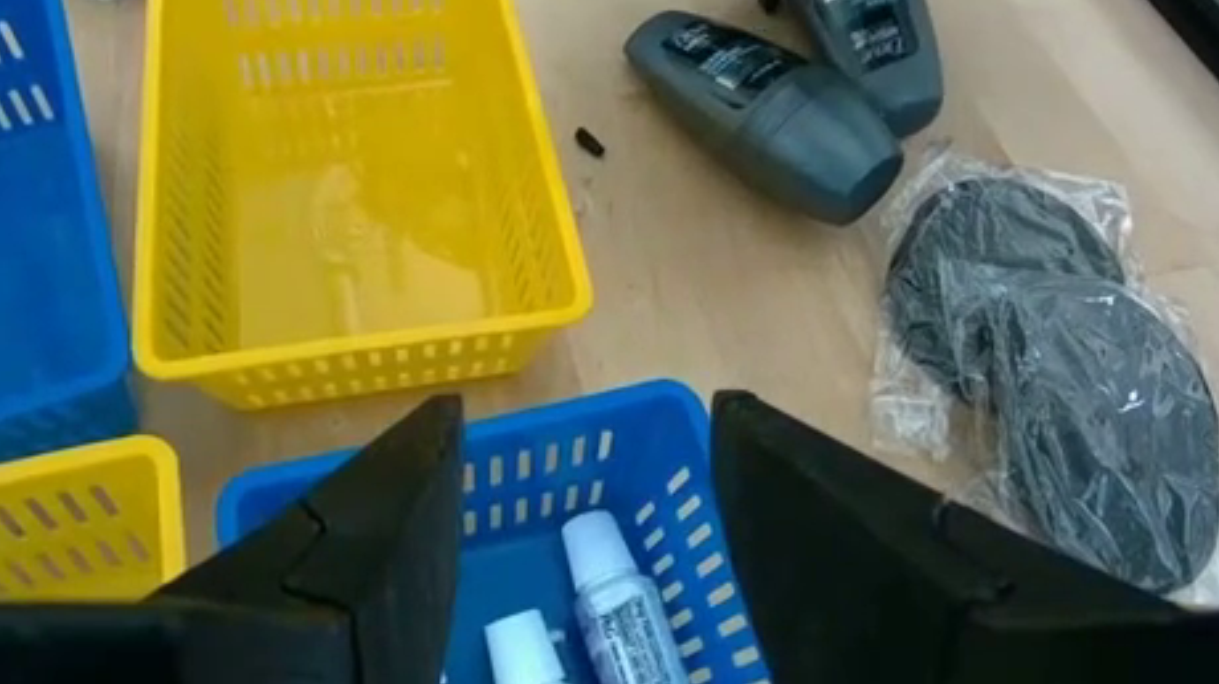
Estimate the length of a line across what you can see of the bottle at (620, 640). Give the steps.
Physical span ~ 2.0 cm
Edge pixels: (588, 651), (666, 625)
Span in pixels = sqrt((666 - 588)**2 + (651 - 625)**2) = 82 px
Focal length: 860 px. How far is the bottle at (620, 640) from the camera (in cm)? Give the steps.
Distance from the camera = focal length * physical span / span in pixels = 860 * 2.0 / 82 = 21.0 cm
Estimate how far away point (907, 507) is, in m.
0.073
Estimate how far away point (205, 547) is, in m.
0.238
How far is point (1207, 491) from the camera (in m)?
0.248
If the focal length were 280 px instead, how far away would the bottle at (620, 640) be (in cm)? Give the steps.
Distance from the camera = focal length * physical span / span in pixels = 280 * 2.0 / 82 = 6.8 cm
